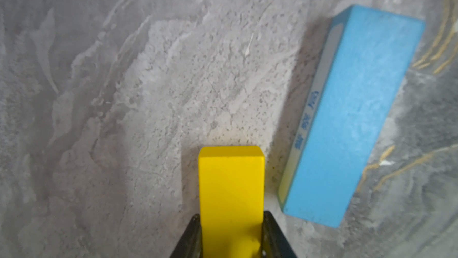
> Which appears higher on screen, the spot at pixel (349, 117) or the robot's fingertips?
the spot at pixel (349, 117)
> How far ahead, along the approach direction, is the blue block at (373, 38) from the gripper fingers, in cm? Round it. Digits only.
1
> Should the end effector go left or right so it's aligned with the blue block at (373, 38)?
right
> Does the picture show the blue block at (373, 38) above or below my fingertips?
above
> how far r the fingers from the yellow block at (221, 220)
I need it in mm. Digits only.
19
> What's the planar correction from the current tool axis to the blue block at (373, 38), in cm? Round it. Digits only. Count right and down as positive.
[5, -8]
